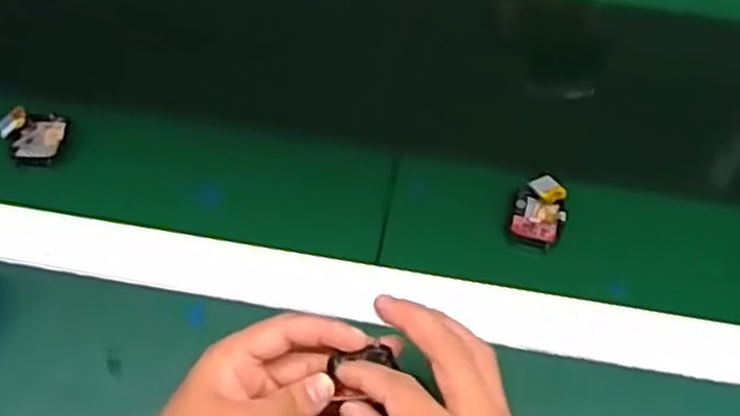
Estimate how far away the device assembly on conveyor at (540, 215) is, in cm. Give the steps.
Edges: (545, 174), (545, 248)
Real span ~ 5.2 cm
Apparent span = 248 - 174 = 74 px
Focal length ~ 800 px
Depth = focal length * real span / apparent span = 800 * 5.2 / 74 = 56.2 cm
